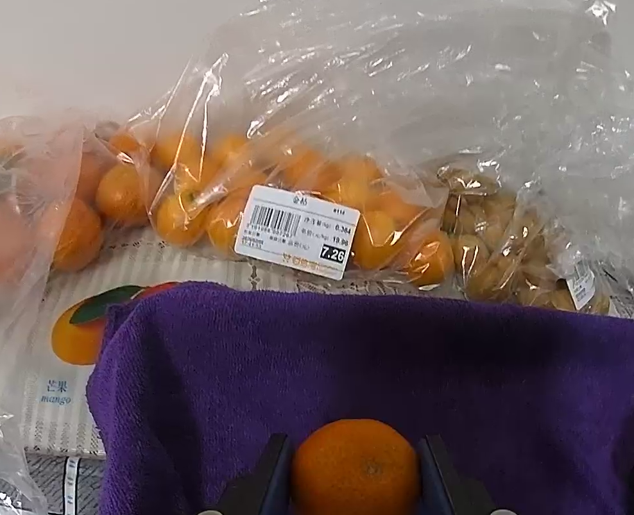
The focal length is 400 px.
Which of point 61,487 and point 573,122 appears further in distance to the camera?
point 573,122

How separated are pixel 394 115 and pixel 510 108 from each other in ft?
0.26

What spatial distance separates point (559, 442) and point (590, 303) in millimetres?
98

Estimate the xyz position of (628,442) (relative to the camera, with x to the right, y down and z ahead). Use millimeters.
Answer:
(185, 99, 159)

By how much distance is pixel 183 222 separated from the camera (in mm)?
200

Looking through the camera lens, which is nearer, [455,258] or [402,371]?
[402,371]

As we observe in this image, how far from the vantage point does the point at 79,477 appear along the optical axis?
4.68 inches

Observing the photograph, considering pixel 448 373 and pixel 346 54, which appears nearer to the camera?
pixel 448 373

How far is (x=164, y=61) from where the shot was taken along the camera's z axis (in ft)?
0.68

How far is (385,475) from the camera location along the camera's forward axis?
0.09m

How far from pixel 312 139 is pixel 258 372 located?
0.13 m

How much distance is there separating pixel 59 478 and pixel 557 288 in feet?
0.89

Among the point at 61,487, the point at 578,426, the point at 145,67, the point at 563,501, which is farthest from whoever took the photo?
the point at 145,67

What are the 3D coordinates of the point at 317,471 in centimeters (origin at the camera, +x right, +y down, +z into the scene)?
(-0.1, 5.4, 9.0)

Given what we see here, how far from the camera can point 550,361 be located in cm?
17.7

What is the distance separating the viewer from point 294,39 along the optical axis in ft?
0.62

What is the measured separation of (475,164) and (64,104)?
0.28 m

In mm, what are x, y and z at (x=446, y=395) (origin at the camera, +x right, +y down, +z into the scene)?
(60, 62, 166)

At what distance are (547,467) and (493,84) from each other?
22.3 centimetres

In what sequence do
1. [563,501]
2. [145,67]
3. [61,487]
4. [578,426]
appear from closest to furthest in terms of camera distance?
1. [61,487]
2. [563,501]
3. [578,426]
4. [145,67]

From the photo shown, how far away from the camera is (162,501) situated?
105 mm

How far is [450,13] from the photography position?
0.614 feet

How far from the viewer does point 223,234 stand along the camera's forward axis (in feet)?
0.65
